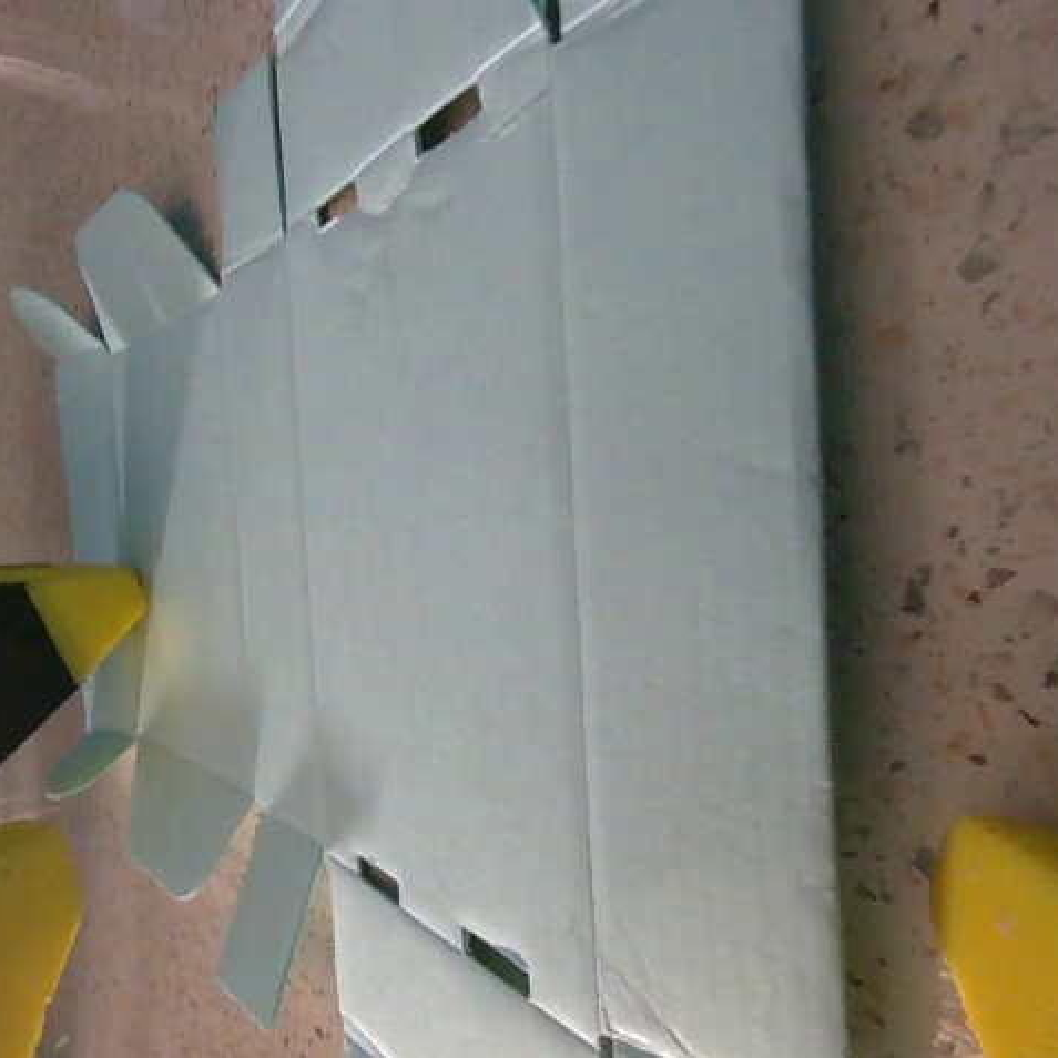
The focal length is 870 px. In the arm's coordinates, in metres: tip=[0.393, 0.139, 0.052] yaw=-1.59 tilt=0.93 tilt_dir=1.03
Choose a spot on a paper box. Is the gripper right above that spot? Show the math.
Paper box: pixel (458, 486)
Spot straight below the gripper: (735, 777)
Gap right in the image ≈ -0.061 m
Gap up in the image ≈ 0.041 m
Image right, in the arm's axes = (cos(yaw), sin(yaw)) = (cos(-1.59), sin(-1.59)) = (-0.019, -1.000)
Image up, in the arm's axes = (-sin(yaw), cos(yaw)) = (1.000, -0.019)
Move = gap right × image right + gap up × image up = -0.061 × (-0.019, -1.000) + 0.041 × (1.000, -0.019) = (0.042, 0.060) m
New position = tip + move = (0.393, 0.139) + (0.042, 0.060) = (0.435, 0.199) m
Length of the move = √(0.042² + 0.060²) = 0.073 m
Lined up (within 0.02 m)? 0.073 ≥ 0.02, so no
